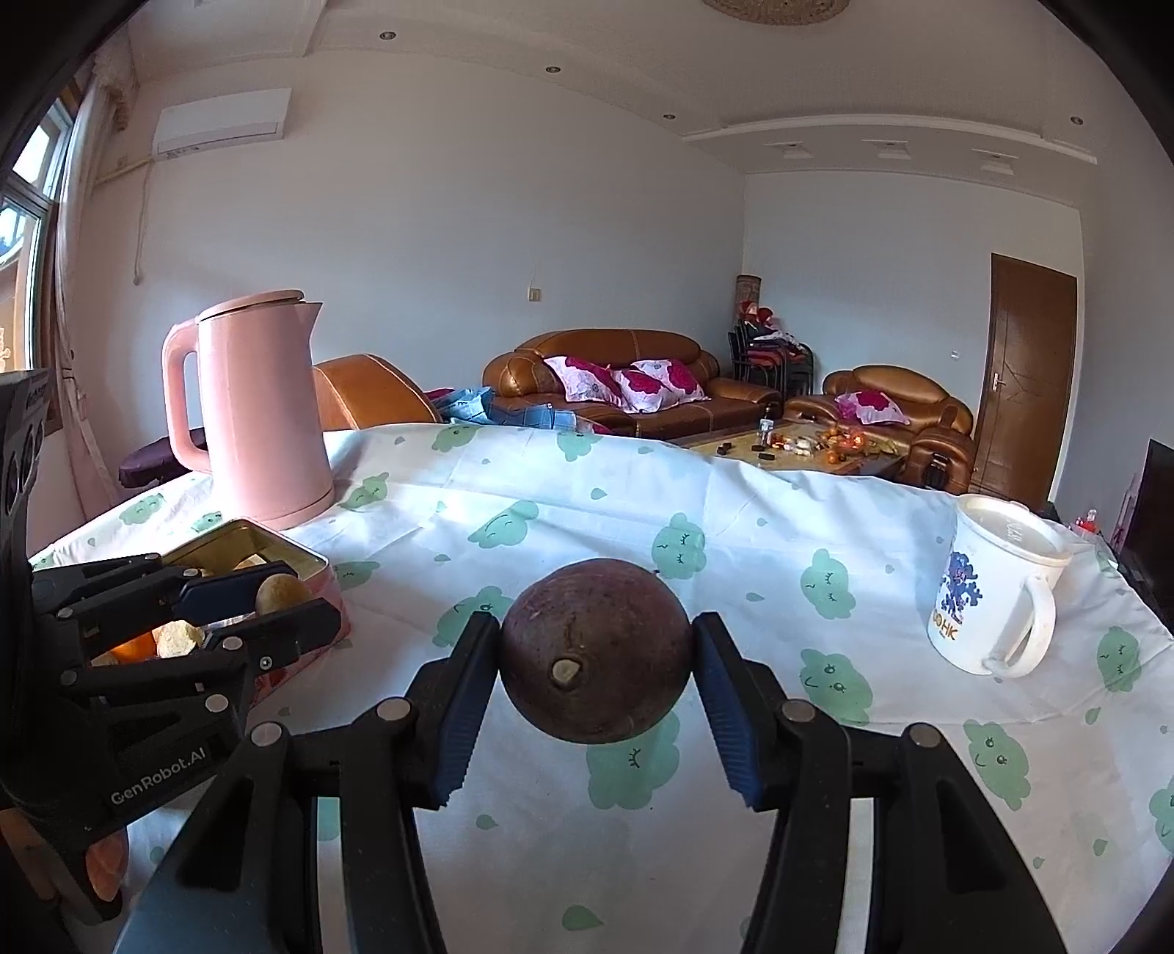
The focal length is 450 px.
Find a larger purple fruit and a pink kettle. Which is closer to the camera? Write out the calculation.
Larger purple fruit: pixel (596, 643), depth ≈ 9.6 cm
Pink kettle: pixel (266, 461), depth ≈ 34.4 cm
Compare the depths: 9.6 < 34.4
Answer: larger purple fruit
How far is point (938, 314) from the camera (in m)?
2.773
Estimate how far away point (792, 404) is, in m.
3.145
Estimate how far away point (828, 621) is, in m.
0.266
